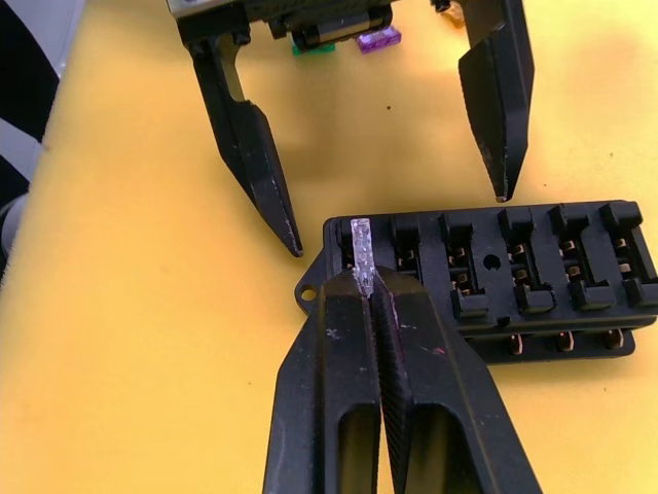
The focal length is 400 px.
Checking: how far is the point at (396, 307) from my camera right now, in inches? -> 2.9 inches
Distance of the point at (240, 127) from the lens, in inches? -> 5.5 inches
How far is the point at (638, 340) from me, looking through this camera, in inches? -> 5.6 inches
